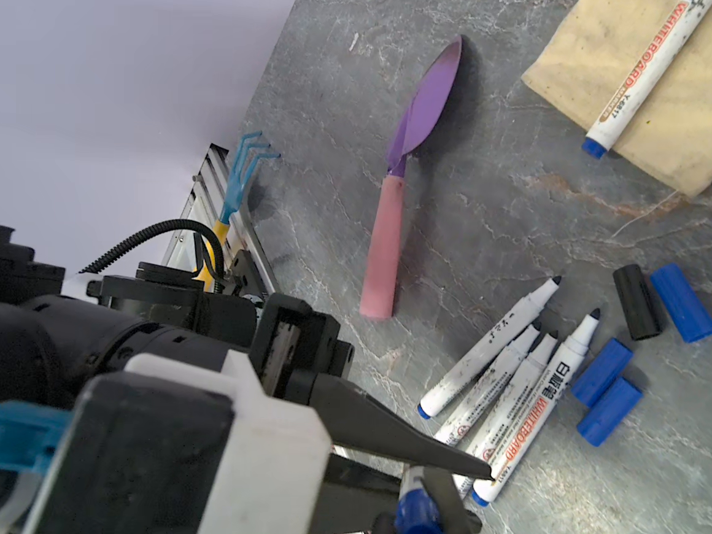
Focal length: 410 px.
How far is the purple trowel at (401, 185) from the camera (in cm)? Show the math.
Actual size ≈ 18.9 cm
Endpoints: (366, 316), (436, 58)
Apparent size = √((436 - 366)² + (316 - 58)²) = 267 px
Distance = focal length × actual size / apparent size = 410 × 18.9 / 267 = 29.0 cm
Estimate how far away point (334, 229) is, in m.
0.391
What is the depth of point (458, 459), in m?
0.166
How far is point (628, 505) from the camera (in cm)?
20.3
